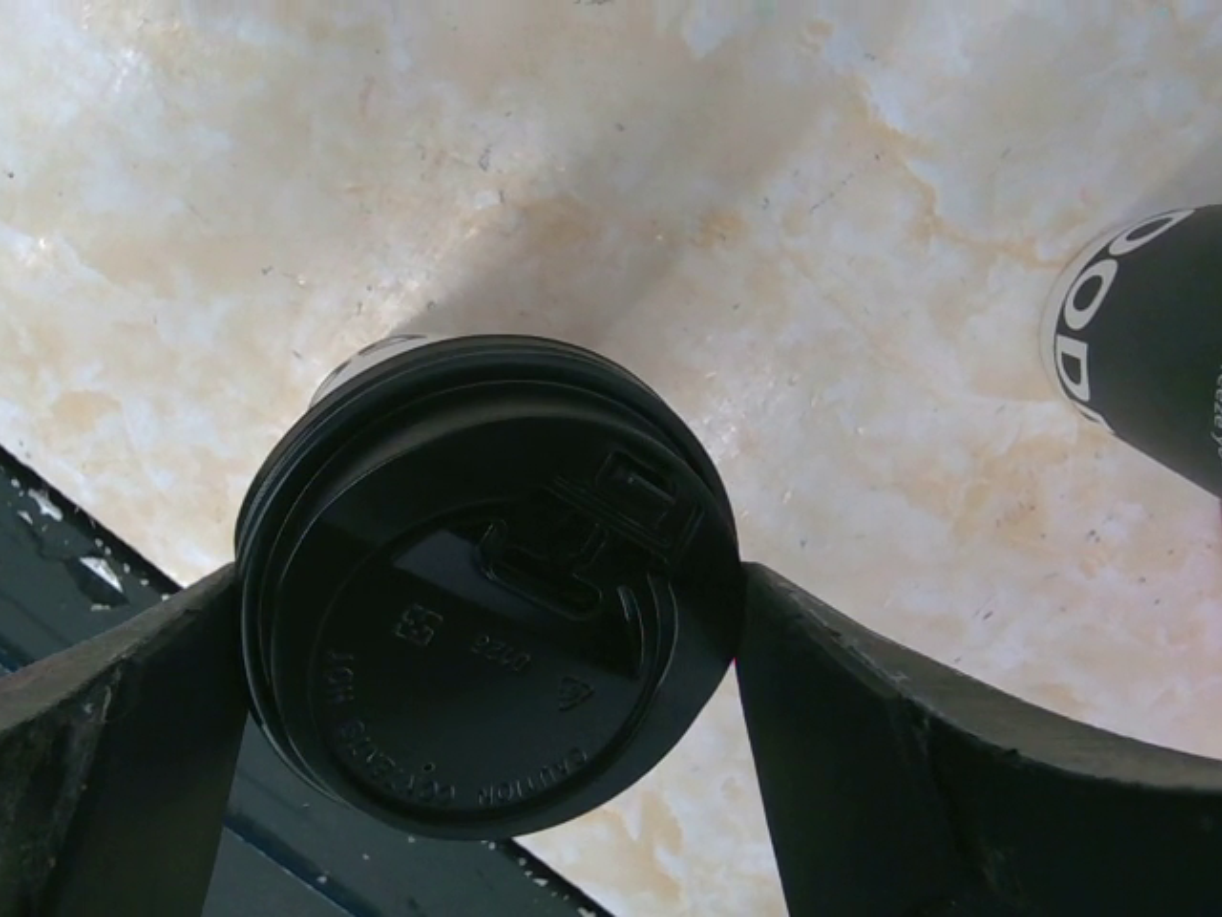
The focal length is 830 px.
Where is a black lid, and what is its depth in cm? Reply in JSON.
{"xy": [487, 543], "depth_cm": 12.4}
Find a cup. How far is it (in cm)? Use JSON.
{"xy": [1184, 323], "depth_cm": 18.0}
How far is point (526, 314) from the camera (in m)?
0.256
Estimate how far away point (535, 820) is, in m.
0.143
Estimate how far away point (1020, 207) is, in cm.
24.0
